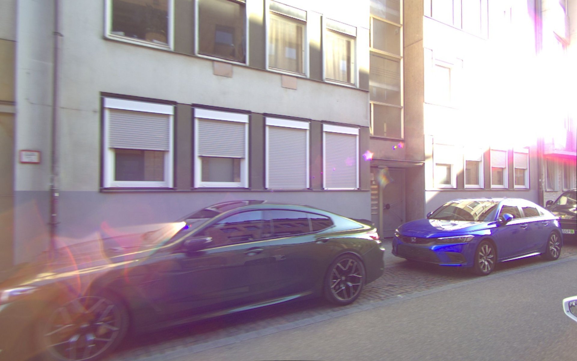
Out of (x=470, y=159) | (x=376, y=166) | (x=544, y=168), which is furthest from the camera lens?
(x=544, y=168)

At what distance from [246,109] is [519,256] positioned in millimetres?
7357

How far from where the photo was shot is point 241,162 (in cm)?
666

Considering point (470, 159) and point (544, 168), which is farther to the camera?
point (544, 168)

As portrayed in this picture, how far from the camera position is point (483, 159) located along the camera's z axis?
435 inches

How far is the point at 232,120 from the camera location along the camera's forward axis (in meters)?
6.54

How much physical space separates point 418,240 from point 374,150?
4.10 metres

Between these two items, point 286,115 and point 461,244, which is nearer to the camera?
point 461,244

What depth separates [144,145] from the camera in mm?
5701

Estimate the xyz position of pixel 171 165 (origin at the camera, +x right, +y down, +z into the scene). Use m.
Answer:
(-2.41, -0.33, 5.97)

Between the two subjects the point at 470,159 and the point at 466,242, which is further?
the point at 470,159

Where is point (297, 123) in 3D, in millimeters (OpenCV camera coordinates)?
(168, -1413, 7304)

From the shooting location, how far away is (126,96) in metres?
5.53

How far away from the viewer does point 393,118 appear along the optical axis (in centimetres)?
1046

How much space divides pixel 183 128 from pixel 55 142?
210 centimetres

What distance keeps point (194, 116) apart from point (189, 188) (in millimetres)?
1423

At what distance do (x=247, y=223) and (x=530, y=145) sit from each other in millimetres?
13655

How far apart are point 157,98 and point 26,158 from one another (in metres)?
2.28

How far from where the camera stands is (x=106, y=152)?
5435 mm

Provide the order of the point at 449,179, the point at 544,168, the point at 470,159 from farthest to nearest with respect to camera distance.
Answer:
the point at 544,168
the point at 470,159
the point at 449,179

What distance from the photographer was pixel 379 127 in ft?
36.3

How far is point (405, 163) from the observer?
9.54 meters

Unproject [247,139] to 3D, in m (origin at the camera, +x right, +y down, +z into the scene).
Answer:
(-0.97, -0.94, 6.64)
